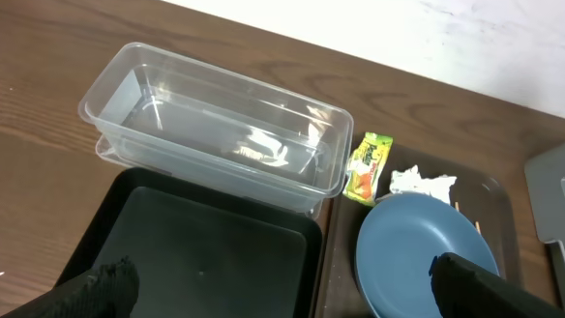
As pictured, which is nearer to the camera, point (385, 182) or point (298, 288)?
point (298, 288)

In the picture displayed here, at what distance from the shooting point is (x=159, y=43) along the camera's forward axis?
0.554 m

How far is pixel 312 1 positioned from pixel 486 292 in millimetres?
573

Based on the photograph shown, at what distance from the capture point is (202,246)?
40.1 cm

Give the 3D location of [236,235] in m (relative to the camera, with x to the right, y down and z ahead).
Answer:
(-0.061, 0.101, 0.417)

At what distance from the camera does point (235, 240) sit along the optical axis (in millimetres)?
414

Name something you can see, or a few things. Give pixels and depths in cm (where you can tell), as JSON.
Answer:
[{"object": "black tray", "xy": [204, 257], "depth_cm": 39.5}, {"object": "wrapper", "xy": [368, 166], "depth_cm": 49.2}, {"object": "clear tub", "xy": [214, 121]}]

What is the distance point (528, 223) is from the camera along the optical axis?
521mm

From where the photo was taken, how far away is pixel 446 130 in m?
0.588

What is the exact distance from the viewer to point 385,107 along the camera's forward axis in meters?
0.585

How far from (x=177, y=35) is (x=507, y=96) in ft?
2.210

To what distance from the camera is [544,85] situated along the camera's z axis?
0.613 meters

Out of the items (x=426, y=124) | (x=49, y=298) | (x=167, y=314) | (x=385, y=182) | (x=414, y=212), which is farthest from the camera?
(x=426, y=124)

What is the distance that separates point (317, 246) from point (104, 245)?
0.870 feet

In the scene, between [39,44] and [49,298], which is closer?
[49,298]

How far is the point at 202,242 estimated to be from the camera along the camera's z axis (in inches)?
15.91

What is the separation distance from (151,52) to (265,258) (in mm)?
313

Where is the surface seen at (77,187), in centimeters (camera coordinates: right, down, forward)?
(-26.9, 3.7, 41.0)
